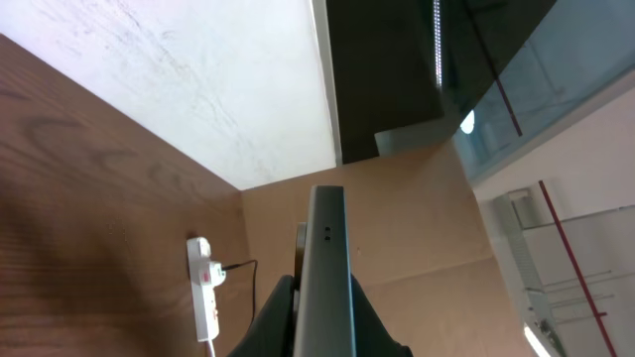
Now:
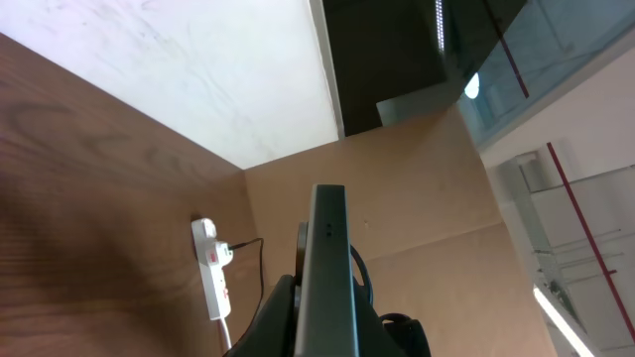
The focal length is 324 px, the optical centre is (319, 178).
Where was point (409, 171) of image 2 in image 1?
[403, 201]
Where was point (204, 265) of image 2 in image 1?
[197, 284]
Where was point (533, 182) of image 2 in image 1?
[525, 219]
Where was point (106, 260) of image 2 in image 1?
[103, 274]
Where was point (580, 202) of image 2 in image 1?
[571, 241]
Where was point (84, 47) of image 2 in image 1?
[104, 68]
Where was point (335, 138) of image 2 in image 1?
[333, 165]
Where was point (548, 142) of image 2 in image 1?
[540, 180]
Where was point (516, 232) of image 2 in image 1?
[507, 268]
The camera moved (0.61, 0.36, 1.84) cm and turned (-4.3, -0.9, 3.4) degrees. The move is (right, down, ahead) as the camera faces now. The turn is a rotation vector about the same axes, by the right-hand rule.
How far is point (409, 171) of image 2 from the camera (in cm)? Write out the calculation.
Same point in image 1: (403, 201)
Lens distortion: small
With the camera's turn undone = (403, 201) rotated by (4.3, 0.9, -3.4) degrees = (409, 172)
Parallax in y = 172 - 171 = 1 px, too small to triangulate
Depth ~ 104.3 cm
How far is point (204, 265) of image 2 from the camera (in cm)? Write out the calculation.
Same point in image 1: (197, 284)
Lens distortion: small
With the camera's turn undone = (197, 284) rotated by (4.3, 0.9, -3.4) degrees = (211, 264)
Parallax in x = 211 - 204 = 7 px, too small to triangulate
Depth ~ 65.8 cm
